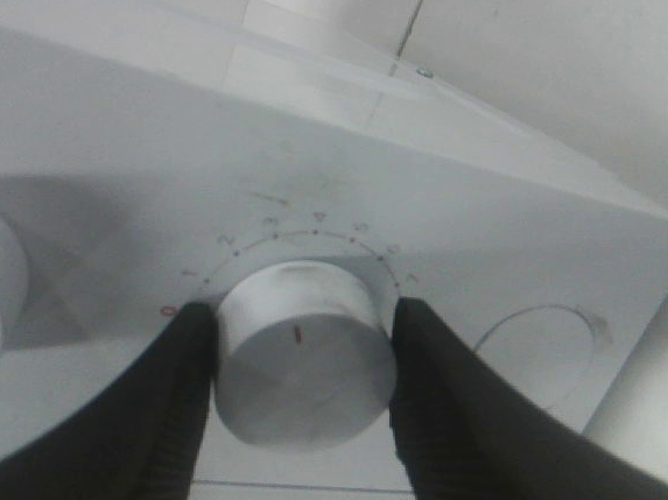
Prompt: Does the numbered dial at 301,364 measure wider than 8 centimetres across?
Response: No

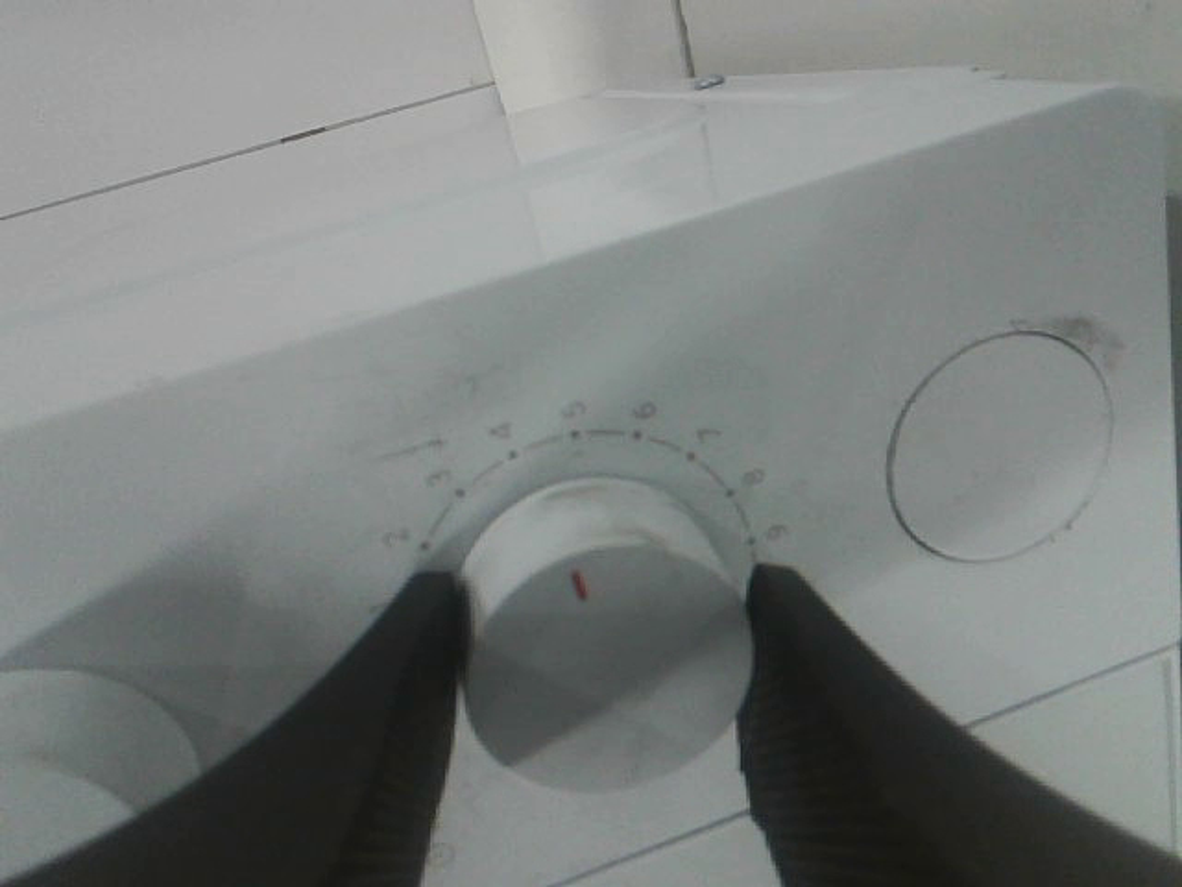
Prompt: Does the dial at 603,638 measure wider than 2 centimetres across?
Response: Yes

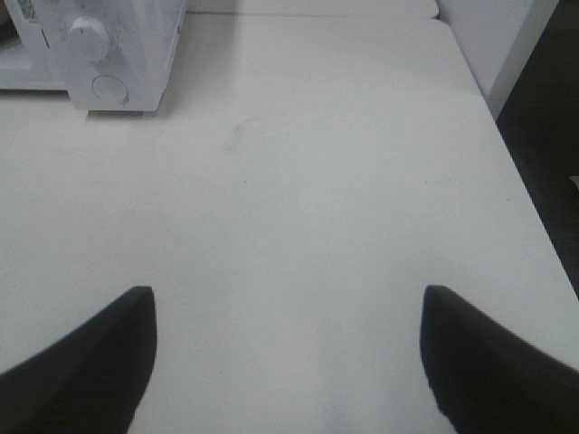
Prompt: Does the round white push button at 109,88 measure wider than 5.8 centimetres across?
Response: No

